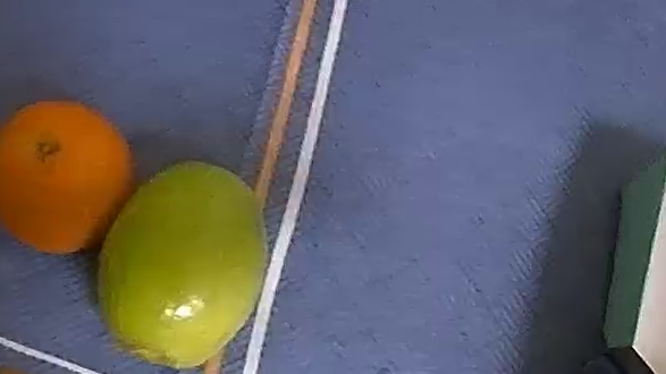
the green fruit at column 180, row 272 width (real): 37 mm
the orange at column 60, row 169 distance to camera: 159 mm
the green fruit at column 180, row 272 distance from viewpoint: 150 mm
